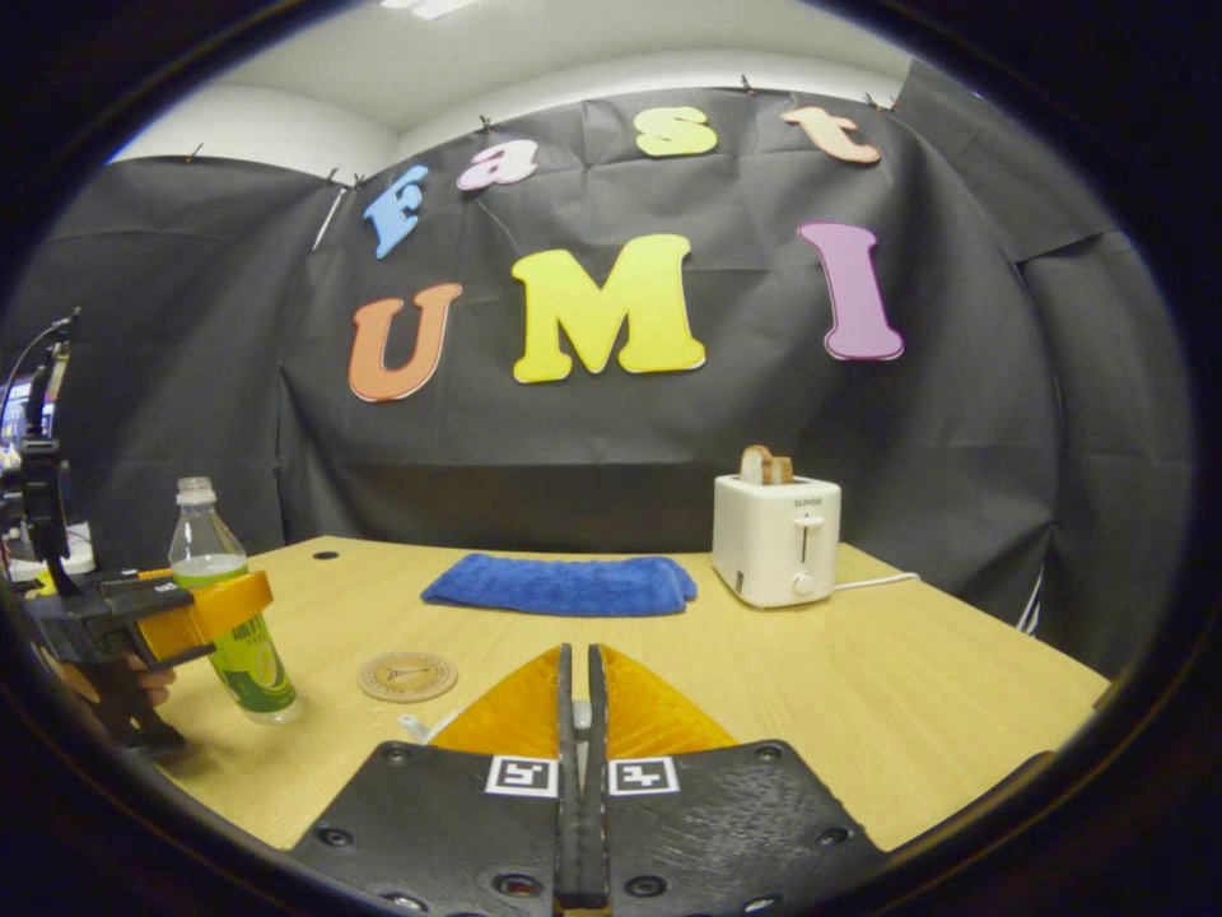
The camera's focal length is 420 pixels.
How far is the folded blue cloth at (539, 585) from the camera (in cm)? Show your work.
True size ≈ 38.2 cm
Opposite edges: (432, 584), (697, 588)
Apparent size = sqrt((697 - 432)^2 + (588 - 584)^2) = 265 px
Depth = focal length * true size / apparent size = 420 * 38.2 / 265 = 60.5 cm
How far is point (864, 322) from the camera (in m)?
0.548
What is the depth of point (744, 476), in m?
0.608
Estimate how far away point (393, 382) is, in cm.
84.7
